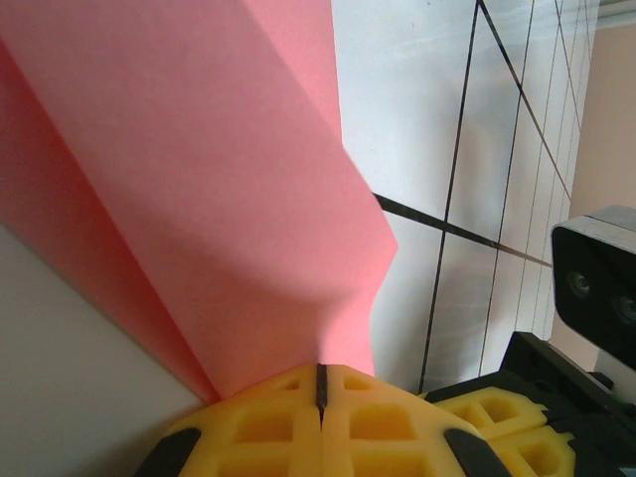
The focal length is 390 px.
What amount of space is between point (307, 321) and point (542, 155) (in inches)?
12.63

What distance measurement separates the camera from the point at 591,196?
60.8 centimetres

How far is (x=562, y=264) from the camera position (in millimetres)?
145

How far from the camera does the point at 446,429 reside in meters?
0.063

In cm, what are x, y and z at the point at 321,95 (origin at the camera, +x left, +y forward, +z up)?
(-0.1, 9.2, 3.4)

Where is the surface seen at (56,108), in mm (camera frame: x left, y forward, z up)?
(34, 50, 17)

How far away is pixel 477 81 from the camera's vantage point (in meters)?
0.178

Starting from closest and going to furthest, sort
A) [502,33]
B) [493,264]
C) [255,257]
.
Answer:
1. [255,257]
2. [502,33]
3. [493,264]

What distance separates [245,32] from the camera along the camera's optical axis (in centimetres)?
7.2

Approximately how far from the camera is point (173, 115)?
63 mm

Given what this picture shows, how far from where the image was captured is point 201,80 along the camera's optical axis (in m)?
0.066

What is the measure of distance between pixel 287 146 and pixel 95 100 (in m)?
0.039

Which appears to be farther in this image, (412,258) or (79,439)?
(412,258)

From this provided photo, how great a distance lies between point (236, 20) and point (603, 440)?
5.87 inches

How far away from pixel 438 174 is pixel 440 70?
38 mm

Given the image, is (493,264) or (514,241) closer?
(493,264)

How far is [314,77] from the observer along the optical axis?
0.089 metres

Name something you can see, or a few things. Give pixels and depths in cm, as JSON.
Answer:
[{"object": "paper", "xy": [200, 179], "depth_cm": 6.8}]
